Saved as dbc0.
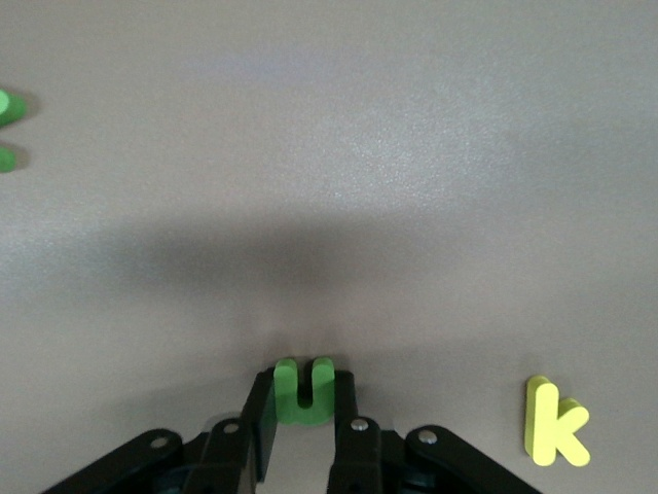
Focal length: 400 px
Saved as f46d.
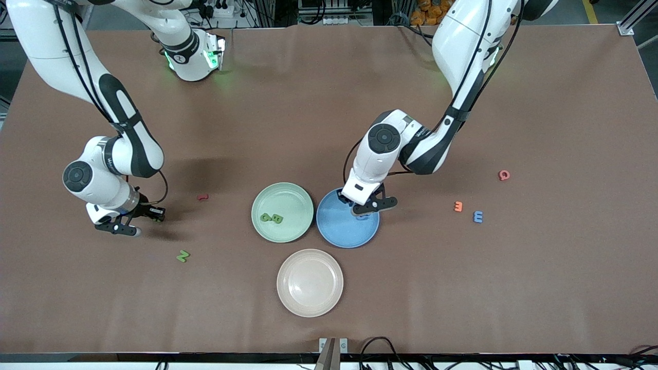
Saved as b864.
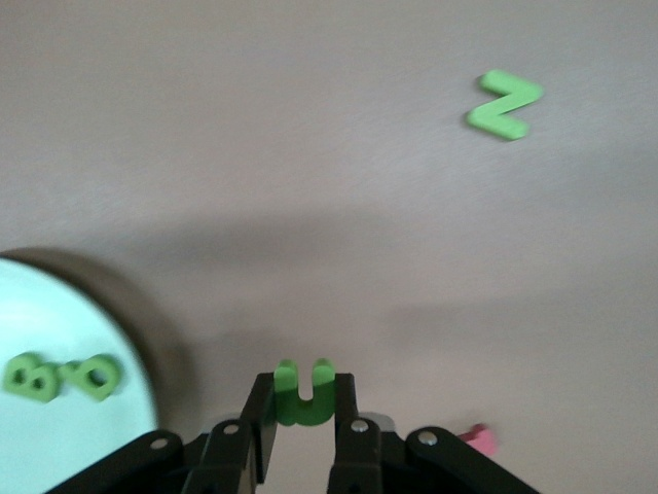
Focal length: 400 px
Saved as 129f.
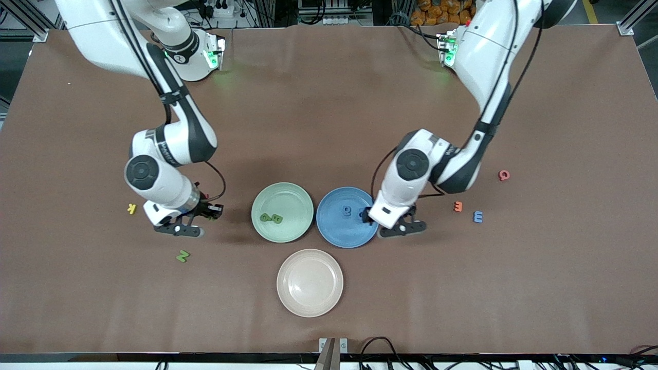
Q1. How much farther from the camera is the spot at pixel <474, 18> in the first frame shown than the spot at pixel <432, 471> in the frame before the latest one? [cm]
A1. 4.4

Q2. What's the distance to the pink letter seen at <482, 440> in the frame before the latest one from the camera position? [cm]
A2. 23.7

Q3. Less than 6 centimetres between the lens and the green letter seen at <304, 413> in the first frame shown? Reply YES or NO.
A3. NO

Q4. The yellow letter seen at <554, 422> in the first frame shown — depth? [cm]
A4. 15.0

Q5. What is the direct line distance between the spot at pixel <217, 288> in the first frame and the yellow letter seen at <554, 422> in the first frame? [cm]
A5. 13.9

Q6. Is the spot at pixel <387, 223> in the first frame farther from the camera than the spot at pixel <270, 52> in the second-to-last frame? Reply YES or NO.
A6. NO

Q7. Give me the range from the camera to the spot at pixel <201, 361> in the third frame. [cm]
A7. 24.5

